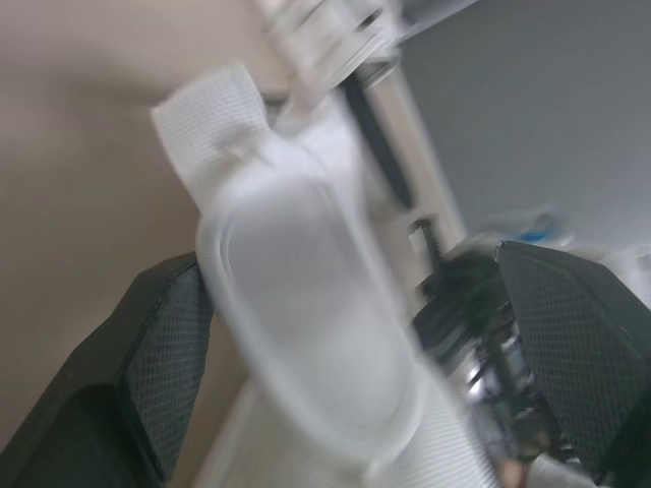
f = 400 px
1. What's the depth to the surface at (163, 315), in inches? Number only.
2.6
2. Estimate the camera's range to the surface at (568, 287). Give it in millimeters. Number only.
71
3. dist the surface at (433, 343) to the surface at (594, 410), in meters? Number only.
0.173
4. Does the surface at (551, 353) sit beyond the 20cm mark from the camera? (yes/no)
No
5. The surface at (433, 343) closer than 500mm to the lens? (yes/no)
Yes
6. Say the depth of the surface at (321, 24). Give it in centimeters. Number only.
25.6
